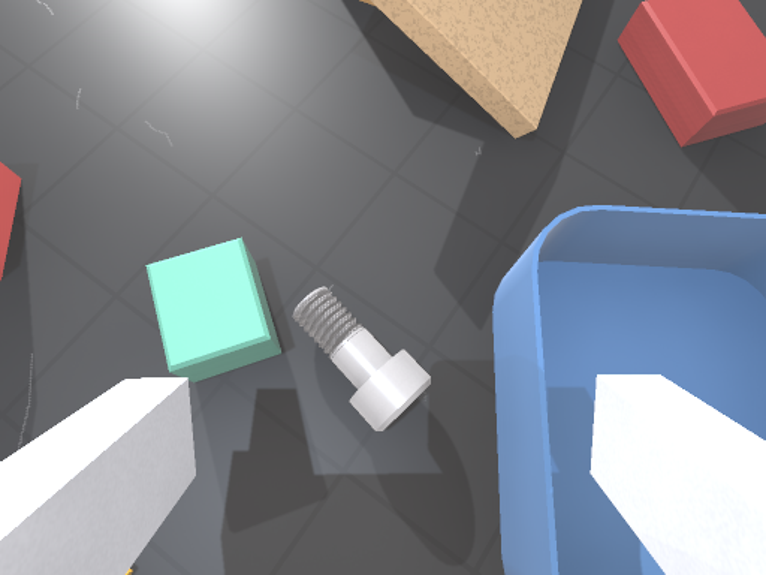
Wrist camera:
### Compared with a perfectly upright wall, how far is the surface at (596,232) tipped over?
0 degrees

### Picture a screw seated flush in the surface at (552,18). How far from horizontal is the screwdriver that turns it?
58 degrees

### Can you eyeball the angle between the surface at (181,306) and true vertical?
90 degrees

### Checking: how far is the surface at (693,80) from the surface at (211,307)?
204 millimeters

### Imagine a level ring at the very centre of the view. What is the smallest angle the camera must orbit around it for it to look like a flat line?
71 degrees

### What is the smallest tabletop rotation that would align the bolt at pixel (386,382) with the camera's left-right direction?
47 degrees

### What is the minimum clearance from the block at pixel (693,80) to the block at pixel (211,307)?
185 millimeters

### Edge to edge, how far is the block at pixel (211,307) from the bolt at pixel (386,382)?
8 millimeters

